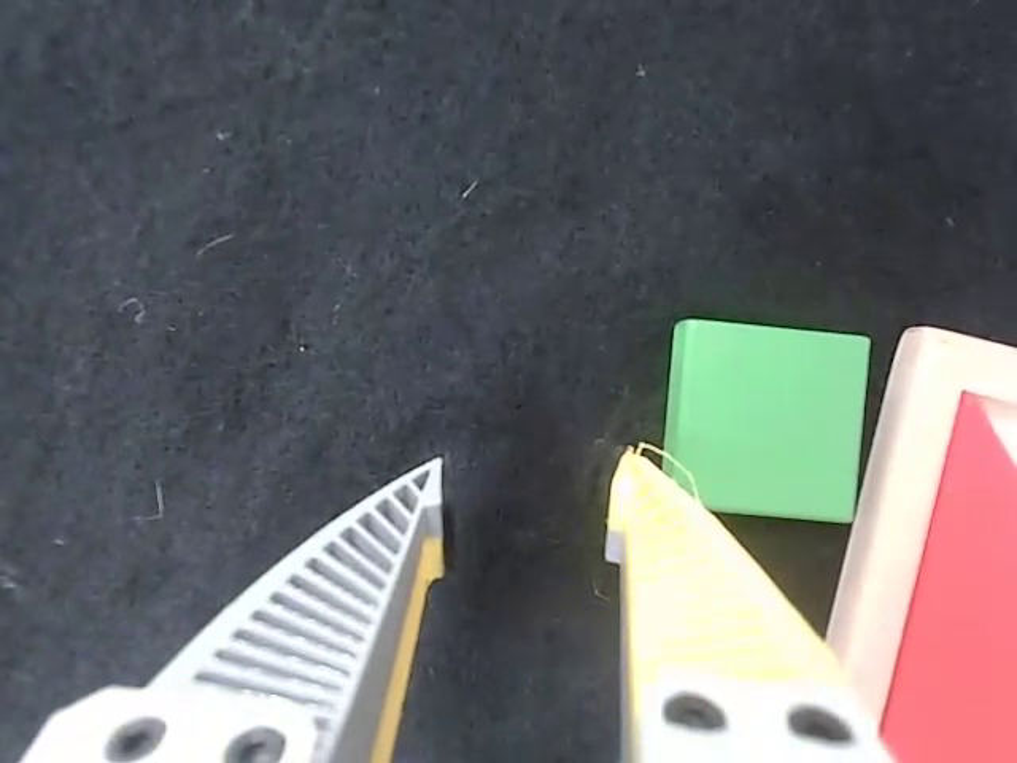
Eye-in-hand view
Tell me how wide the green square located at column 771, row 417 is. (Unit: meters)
~0.035 m
